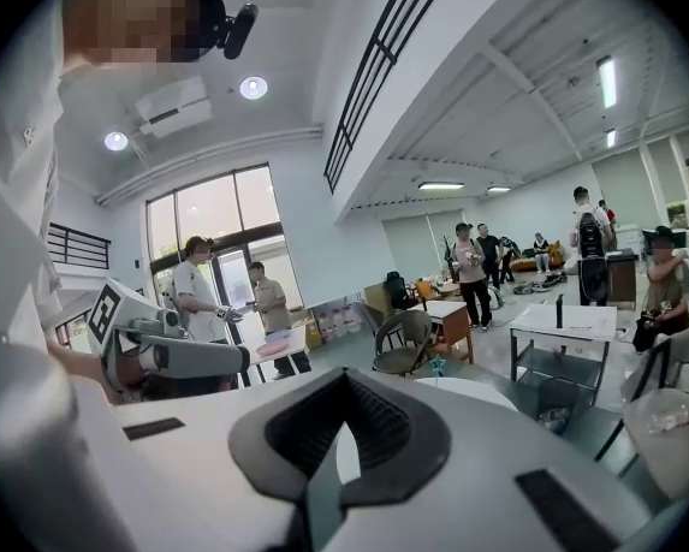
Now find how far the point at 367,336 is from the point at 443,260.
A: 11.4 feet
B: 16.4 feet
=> A
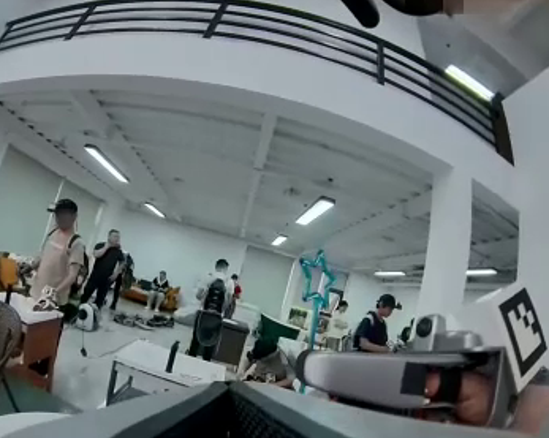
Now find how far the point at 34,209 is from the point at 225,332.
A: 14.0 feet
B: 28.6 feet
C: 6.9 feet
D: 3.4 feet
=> A
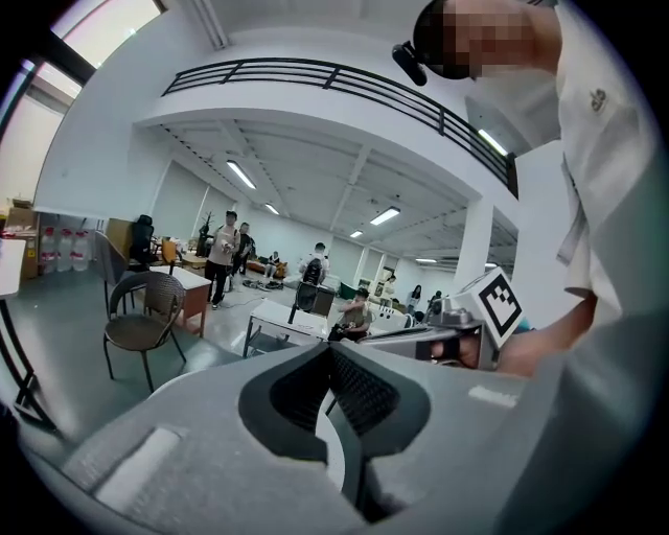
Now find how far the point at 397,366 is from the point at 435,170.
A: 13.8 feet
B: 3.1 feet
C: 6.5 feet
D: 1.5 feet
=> C
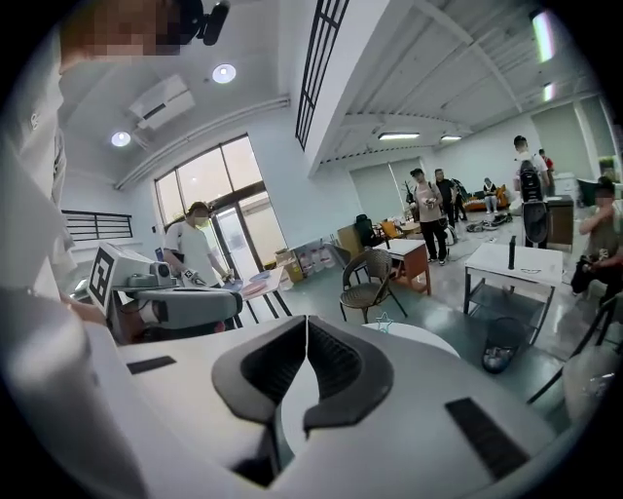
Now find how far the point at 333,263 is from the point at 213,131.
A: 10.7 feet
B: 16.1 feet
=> B
